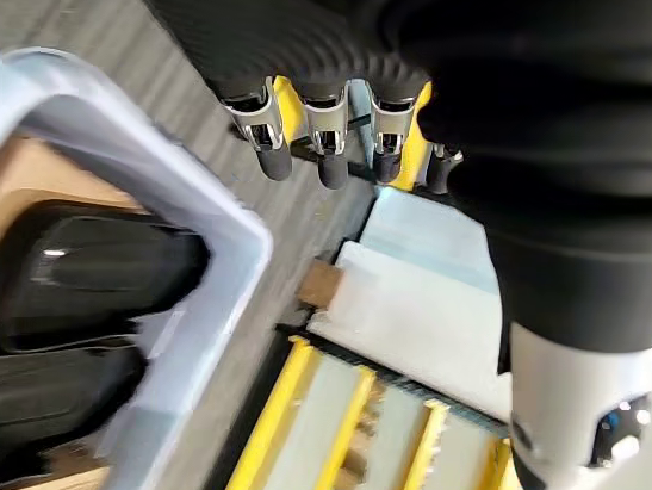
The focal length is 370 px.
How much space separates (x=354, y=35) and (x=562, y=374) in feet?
0.239

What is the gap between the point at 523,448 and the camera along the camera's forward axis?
0.075 meters

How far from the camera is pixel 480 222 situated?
0.064 metres

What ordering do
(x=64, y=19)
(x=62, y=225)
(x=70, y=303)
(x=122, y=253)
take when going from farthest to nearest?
1. (x=64, y=19)
2. (x=122, y=253)
3. (x=70, y=303)
4. (x=62, y=225)

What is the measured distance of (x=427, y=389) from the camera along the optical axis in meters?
1.774

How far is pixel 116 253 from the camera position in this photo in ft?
1.433

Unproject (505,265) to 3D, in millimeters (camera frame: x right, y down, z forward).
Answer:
(31, 4, 63)

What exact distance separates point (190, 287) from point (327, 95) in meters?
0.489

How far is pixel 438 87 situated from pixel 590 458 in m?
0.072

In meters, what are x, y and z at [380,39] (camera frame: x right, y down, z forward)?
(0.009, -0.035, 0.065)

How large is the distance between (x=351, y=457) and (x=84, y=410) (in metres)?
1.458

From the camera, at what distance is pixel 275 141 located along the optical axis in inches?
6.23

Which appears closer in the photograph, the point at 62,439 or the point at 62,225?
the point at 62,225

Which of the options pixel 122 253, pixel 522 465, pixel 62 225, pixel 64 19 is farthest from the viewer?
pixel 64 19

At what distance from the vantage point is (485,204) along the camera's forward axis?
0.061 m

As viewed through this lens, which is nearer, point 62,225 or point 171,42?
point 62,225

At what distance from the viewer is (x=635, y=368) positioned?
56mm

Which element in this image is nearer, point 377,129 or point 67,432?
point 377,129

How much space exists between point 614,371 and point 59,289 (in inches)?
17.61

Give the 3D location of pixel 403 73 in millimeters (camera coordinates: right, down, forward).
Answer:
(19, -43, 94)

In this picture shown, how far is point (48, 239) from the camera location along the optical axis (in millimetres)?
348

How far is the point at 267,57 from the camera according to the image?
8.8 cm

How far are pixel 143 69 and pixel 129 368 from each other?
72.3cm
